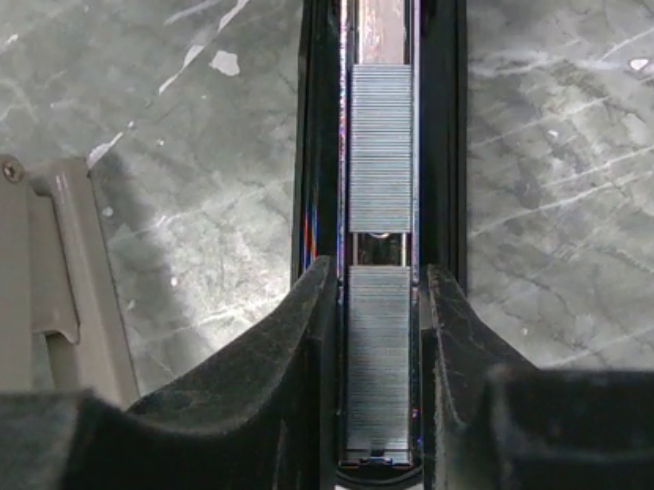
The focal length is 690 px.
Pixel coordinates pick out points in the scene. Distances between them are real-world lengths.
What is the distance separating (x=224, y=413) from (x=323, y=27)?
91 mm

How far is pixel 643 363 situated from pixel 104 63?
0.163 meters

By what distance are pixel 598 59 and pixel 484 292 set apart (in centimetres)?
6.0

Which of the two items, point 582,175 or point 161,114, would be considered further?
point 161,114

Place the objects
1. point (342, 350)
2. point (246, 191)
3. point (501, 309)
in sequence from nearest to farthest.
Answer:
1. point (342, 350)
2. point (501, 309)
3. point (246, 191)

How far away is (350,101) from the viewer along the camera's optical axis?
5.22 inches

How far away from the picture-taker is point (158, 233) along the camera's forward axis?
19.3 cm

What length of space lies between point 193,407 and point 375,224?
0.063 meters

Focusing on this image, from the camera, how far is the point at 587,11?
0.148m

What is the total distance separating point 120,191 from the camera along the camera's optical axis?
198mm

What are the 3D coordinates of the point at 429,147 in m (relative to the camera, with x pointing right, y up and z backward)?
(0.021, 0.020, -0.135)

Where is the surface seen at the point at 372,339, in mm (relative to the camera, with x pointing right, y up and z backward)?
(9, -18, -132)

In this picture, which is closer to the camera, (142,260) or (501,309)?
(501,309)

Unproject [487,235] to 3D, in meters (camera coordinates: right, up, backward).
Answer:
(0.038, 0.002, -0.158)

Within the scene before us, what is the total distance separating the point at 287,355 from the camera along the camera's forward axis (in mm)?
96

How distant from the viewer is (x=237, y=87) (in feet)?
0.602

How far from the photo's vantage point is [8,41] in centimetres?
21.3

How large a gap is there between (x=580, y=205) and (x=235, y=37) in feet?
0.329

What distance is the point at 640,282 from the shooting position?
145 mm

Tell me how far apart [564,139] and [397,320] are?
59mm

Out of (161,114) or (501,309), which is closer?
(501,309)

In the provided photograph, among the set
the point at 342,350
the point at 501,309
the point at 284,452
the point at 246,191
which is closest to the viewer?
the point at 284,452

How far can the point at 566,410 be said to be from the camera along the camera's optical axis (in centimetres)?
3.3
